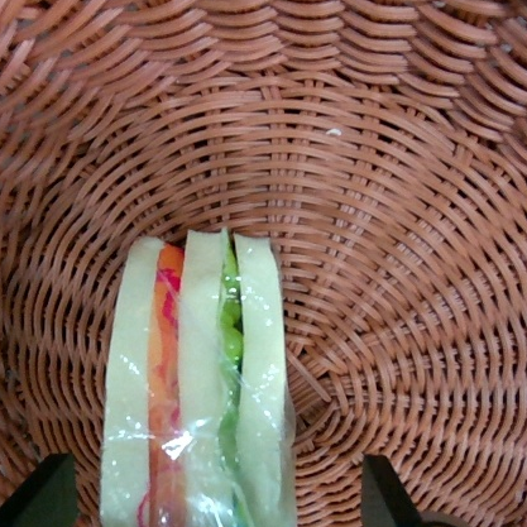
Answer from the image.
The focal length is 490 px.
required vertical fingertip shift to the basket at (456, 248), wrist frame (meters; positive means up) = 0.07
the sandwich at (200, 426) relative to gripper (meters; use signs: + is left and up and forward) = 0.00, 0.03, -0.03
the basket at (456, 248) left/right of gripper = right
approach-axis distance from the fingertips to the basket at (456, 248) (meters) = 0.01
